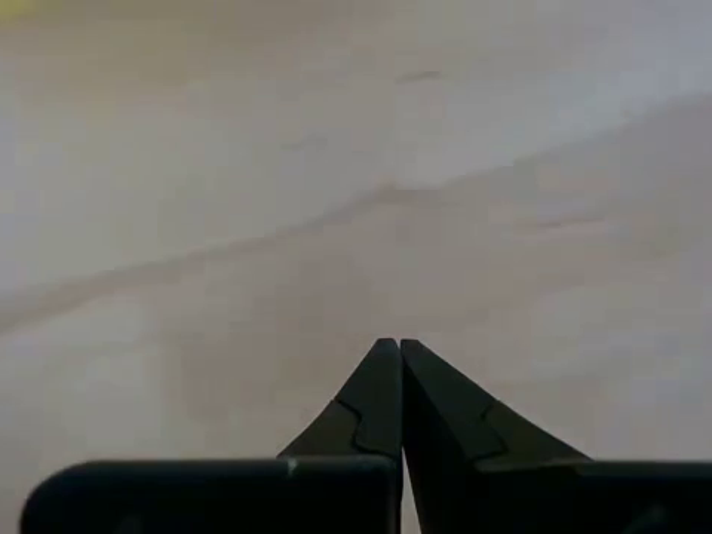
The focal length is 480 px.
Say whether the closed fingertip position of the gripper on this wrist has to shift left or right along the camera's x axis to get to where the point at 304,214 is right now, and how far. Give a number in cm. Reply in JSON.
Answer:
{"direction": "left", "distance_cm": 2.6}

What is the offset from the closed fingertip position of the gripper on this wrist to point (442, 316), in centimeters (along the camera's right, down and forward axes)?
(2.0, -0.4, 5.1)

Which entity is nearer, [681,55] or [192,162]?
[192,162]

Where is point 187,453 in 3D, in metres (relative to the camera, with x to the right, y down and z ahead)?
(-0.055, 0.060, 0.154)

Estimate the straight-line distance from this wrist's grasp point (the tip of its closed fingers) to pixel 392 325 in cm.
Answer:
4.9

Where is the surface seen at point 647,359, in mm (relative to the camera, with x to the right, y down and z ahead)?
(103, 33, 169)

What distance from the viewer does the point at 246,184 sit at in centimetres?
15.4

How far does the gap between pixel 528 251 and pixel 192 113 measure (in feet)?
0.40

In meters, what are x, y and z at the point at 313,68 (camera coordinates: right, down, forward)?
(-0.014, -0.065, 0.158)

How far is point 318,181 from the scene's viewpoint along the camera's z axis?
0.16 metres

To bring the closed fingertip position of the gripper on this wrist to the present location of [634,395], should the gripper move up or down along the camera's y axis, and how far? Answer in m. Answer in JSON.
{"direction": "down", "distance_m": 0.025}

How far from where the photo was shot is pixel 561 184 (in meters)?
0.17

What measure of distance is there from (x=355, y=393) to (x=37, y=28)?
0.15 m

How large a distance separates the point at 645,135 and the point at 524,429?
5.83 inches

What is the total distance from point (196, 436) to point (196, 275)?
0.172 feet

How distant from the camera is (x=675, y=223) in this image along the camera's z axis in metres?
0.17

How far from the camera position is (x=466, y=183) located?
0.534 feet

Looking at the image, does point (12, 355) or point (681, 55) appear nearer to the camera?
point (12, 355)

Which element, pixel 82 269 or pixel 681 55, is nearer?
pixel 82 269

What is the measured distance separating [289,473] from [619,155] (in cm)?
17.4

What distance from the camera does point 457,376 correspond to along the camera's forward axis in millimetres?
85

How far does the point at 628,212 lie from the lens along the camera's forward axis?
16.9 cm

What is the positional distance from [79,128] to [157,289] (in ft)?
0.18

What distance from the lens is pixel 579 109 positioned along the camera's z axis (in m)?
0.17

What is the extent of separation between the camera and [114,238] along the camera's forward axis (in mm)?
149
